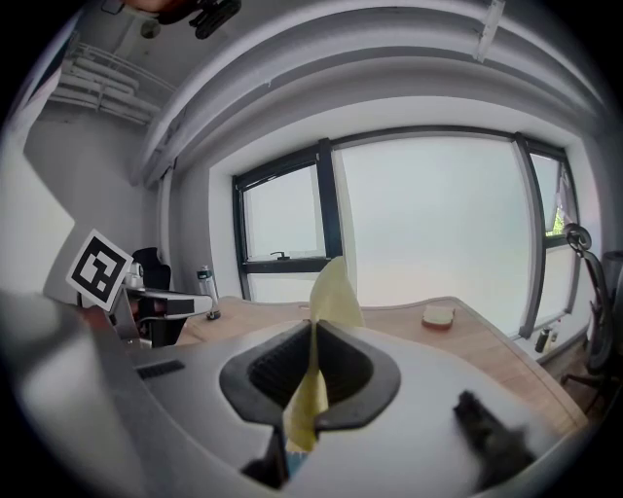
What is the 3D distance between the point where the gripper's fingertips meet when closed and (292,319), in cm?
53.7

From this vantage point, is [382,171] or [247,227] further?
[247,227]

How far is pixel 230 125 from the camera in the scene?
0.850m

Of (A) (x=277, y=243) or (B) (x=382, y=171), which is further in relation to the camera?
(A) (x=277, y=243)

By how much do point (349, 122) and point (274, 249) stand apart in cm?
110.5

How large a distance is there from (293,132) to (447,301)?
4.153 ft

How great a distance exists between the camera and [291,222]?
3.781ft

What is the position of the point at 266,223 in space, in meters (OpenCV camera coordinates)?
(-0.421, -0.222, 1.239)

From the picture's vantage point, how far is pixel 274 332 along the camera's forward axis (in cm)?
8.5

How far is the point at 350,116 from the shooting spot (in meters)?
0.689

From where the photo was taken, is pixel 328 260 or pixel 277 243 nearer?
pixel 328 260

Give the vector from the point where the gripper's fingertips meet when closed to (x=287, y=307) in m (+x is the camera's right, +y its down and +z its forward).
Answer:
(-0.127, 0.246, 0.595)

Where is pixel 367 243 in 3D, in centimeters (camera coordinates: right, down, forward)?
(35.9, -3.3, 95.6)

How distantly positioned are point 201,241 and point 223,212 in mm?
316

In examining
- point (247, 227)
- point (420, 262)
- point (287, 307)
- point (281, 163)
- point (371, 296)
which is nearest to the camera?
point (287, 307)

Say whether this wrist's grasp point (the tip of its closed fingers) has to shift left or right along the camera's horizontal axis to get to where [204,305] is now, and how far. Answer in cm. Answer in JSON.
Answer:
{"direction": "left", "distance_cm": 15.1}

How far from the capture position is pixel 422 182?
2.597 ft

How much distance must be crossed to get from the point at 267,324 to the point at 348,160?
1126 mm

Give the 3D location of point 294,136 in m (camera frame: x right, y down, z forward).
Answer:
(-0.136, -0.767, 0.856)

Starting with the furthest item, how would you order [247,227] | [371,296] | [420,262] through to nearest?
[247,227]
[371,296]
[420,262]

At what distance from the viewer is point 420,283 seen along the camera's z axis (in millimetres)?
835

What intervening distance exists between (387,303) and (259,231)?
1.199 meters

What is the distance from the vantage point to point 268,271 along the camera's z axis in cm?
120.3

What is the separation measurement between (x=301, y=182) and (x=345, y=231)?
0.521 metres

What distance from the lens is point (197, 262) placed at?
1135mm

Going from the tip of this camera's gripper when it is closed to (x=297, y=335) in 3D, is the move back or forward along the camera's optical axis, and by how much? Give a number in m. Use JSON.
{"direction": "back", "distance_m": 0.018}

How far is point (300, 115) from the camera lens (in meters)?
0.701
